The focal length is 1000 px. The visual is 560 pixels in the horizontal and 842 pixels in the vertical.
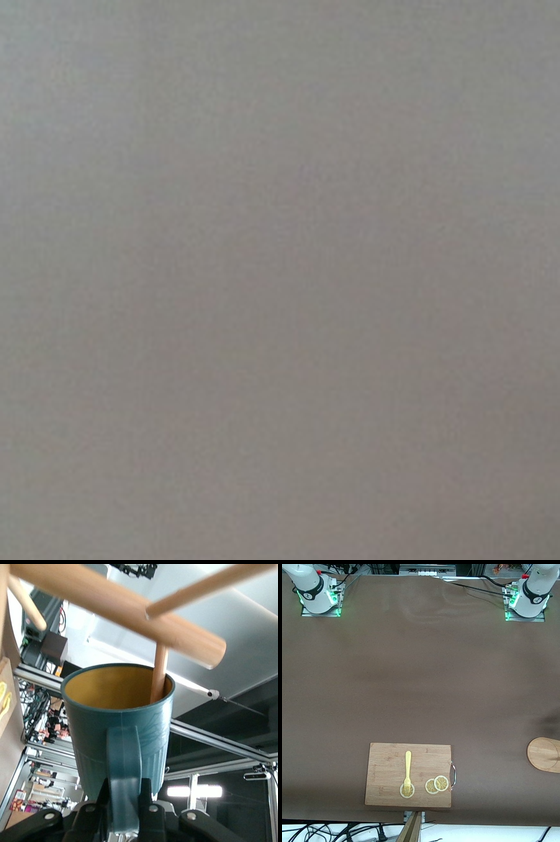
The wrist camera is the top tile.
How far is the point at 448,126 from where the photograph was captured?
0.57m

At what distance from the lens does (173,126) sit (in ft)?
1.89

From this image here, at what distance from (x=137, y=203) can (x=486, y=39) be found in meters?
0.22

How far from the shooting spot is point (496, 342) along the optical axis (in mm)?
581

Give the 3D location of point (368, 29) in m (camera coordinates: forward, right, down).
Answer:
(0.566, 0.050, -0.138)

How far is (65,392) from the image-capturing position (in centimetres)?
59.2

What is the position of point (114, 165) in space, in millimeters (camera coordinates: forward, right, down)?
(578, -94, -64)

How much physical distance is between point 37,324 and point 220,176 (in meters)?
0.14

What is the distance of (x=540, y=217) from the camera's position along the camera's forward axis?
57.3 cm

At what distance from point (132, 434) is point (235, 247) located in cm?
12.8

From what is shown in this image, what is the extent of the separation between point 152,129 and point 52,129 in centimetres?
5.7

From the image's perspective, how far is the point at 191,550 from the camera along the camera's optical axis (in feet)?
1.97

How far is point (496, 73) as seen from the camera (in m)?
0.57

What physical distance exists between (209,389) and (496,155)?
214 millimetres

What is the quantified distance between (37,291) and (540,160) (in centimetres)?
30.0

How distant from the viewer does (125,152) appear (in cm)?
57.7

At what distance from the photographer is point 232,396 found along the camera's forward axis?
58.9cm

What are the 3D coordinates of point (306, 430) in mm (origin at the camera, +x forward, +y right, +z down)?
(590, 16, 90)
